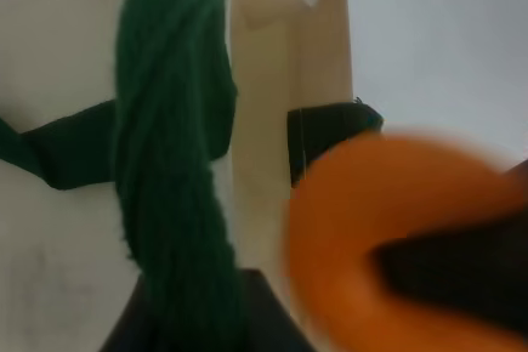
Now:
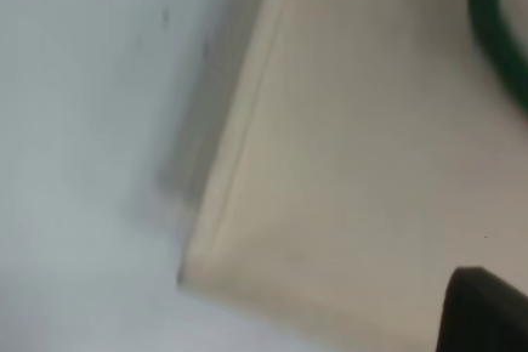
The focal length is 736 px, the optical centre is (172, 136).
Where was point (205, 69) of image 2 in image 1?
out of view
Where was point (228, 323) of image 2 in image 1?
out of view
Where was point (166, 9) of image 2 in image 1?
out of view
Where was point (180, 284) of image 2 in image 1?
out of view
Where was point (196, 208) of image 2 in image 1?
out of view
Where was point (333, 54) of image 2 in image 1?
out of view
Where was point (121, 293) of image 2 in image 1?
out of view
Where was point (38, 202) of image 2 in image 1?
out of view
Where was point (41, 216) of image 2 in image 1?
out of view
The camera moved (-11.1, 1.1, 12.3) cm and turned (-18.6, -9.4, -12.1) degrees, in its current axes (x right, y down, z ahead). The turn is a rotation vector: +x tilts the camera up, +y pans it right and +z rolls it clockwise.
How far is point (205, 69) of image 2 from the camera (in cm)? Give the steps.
Match in image 1: out of view, so can't triangulate
Estimated depth ≈ 36.4 cm
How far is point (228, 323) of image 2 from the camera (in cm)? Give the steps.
Match in image 1: out of view, so can't triangulate
Estimated depth ≈ 38.3 cm
